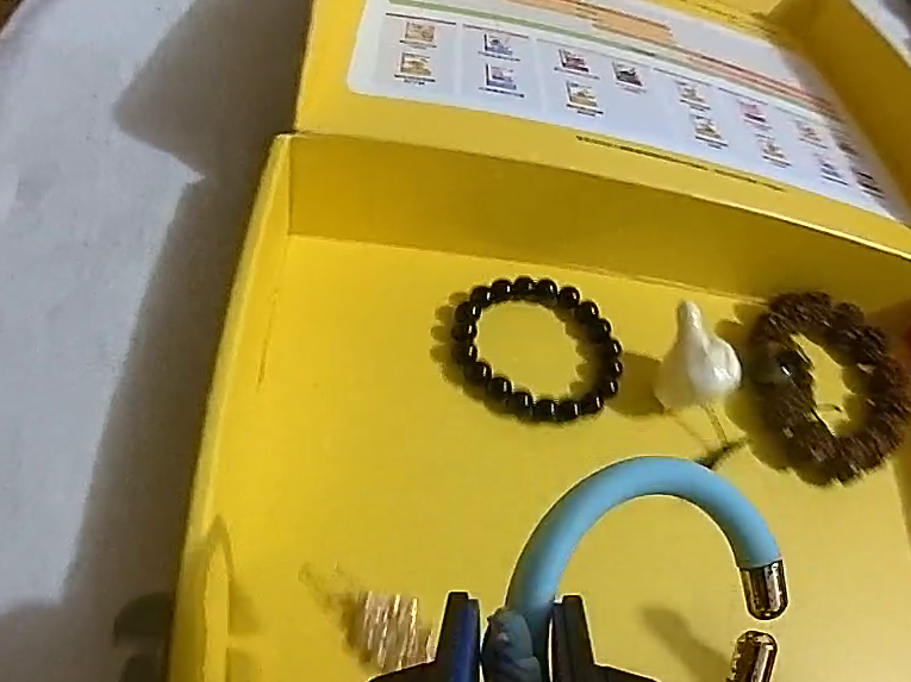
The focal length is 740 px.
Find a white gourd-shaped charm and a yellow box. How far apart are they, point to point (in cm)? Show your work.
White gourd-shaped charm: pixel (703, 369), depth: about 26.7 cm
Yellow box: pixel (517, 79), depth: about 29.2 cm
Difference across the image: about 14.6 cm
Depth difference = 29.2 - 26.7 = 2.5 cm
Straight-line distance = sqrt(difference across the image^2 + depth difference^2) = sqrt(14.6^2 + 2.5^2) = 14.8 cm
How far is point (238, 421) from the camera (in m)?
0.215
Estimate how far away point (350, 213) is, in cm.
27.9
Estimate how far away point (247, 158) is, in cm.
27.8
